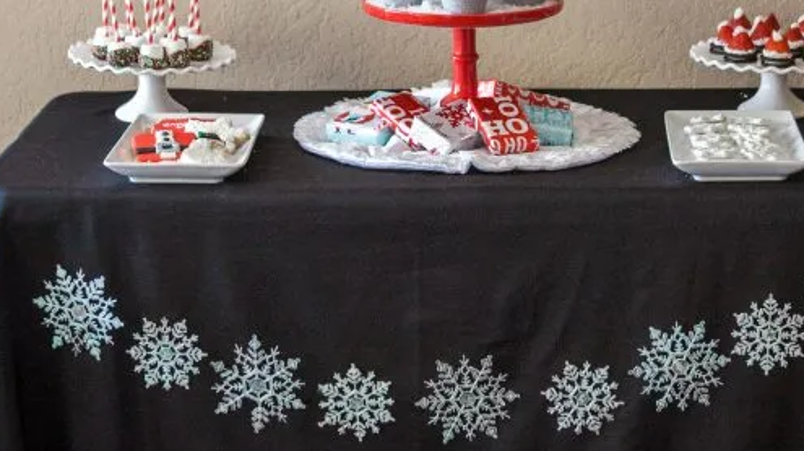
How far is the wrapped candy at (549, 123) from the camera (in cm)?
233.4
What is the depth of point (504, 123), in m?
2.273
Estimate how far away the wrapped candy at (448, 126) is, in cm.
227.7
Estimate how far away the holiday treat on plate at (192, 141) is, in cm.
224.8
